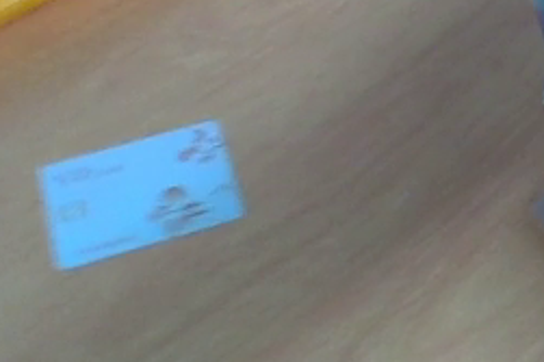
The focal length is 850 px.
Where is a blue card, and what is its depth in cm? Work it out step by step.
Pixel: (115, 200)
Edge pixels: (46, 220), (232, 169)
Size in the image = √((232 - 46)² + (220 - 169)²) = 193 px
Actual size ≈ 8.7 cm
Distance = focal length · actual size / size in the image = 850 · 8.7 / 193 = 38.3 cm
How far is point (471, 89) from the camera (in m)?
0.426
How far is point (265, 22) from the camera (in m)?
0.437
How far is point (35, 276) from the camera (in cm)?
37.3
